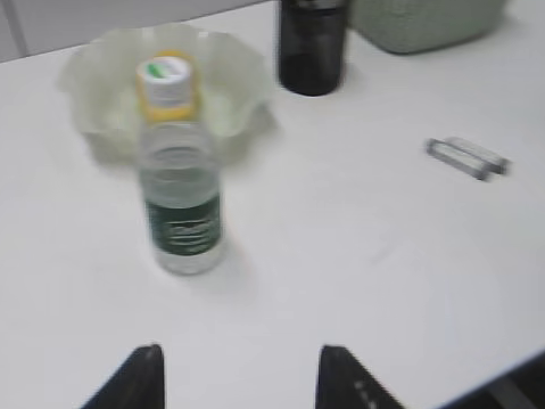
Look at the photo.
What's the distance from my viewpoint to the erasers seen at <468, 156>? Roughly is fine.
55 cm
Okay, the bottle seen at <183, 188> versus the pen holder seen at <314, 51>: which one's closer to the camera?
the bottle
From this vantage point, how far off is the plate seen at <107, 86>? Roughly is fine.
59 cm
